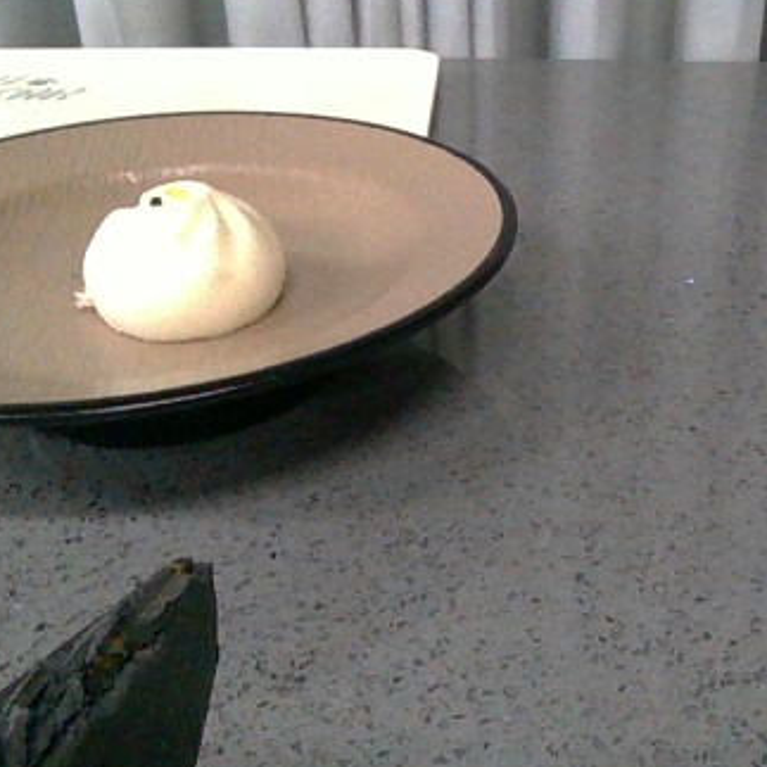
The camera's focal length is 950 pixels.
Q: If I'm looking through this camera, how far away is the white pleated bun?
A: 26.5 cm
Q: The white pleated bun width?
A: 5.7 cm
